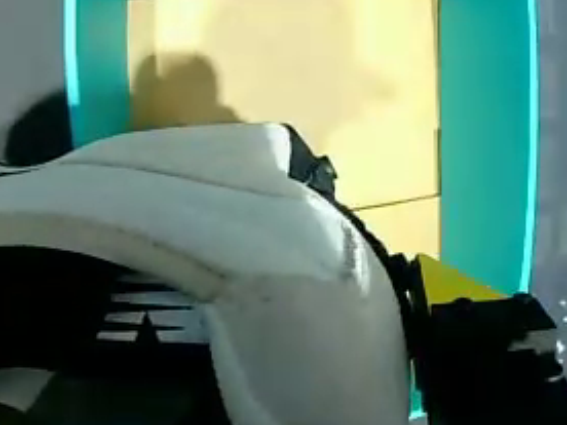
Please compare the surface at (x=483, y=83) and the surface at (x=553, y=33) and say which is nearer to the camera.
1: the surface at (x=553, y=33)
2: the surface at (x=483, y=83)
2
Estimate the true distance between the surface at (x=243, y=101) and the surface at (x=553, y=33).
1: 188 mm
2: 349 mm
2
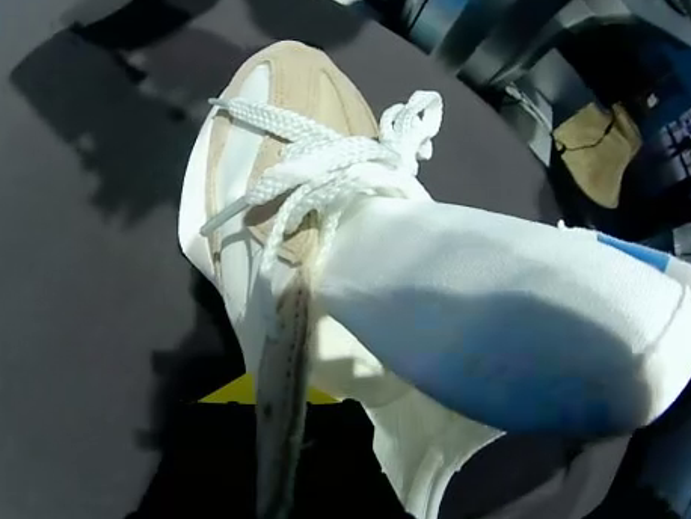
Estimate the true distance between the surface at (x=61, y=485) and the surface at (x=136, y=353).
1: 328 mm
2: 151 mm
2
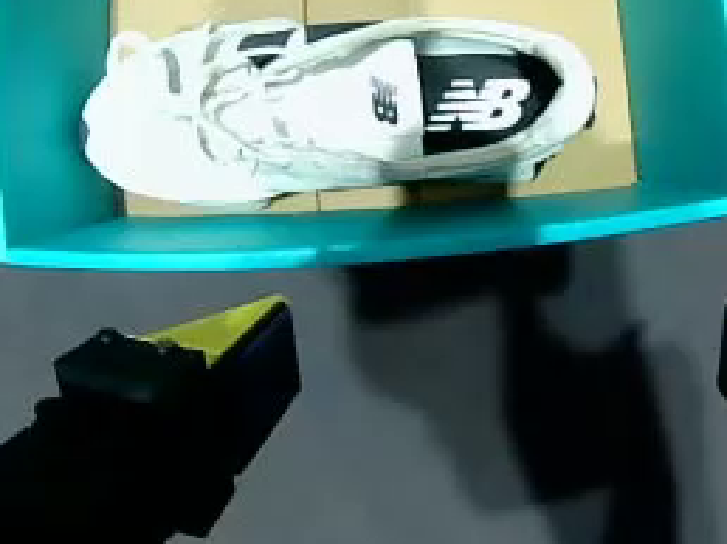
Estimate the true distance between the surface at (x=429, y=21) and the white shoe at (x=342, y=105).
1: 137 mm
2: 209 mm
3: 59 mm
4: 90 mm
3
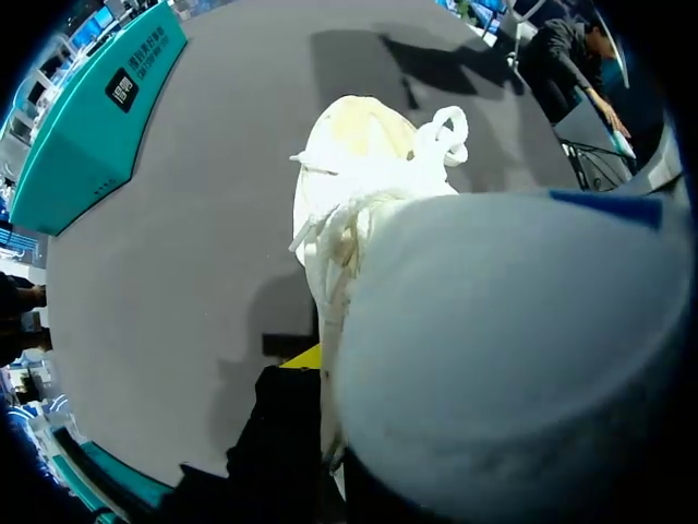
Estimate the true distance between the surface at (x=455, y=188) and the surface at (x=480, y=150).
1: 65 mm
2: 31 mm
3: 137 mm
1
